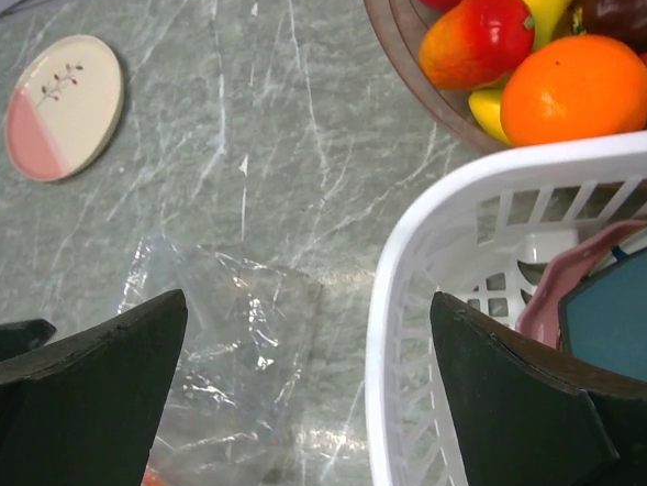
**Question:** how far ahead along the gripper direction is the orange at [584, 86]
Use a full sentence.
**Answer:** The axial distance from the jaws to the orange at [584, 86] is 12.4 centimeters.

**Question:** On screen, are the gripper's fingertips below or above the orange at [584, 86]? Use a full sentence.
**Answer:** In the shot, the gripper's fingertips are below the orange at [584, 86].

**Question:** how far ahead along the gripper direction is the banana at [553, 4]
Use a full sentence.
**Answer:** The axial distance from the jaws to the banana at [553, 4] is 22.0 centimeters.

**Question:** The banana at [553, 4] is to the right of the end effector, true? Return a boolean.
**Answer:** true

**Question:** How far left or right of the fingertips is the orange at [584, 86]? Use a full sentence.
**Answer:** The off-center distance of the orange at [584, 86] from the gripper centerline is 13.9 centimeters right.

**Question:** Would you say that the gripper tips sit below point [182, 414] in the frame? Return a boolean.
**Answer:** False.

